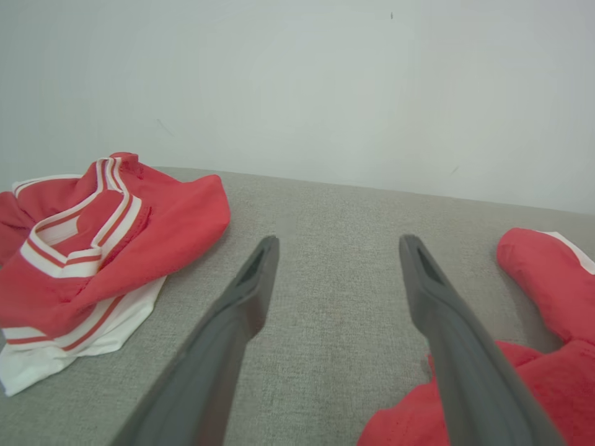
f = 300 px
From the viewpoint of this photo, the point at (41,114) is 62 cm away.
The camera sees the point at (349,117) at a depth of 56 cm.
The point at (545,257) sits 25 cm from the camera.
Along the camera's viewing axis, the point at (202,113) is 59 cm out.
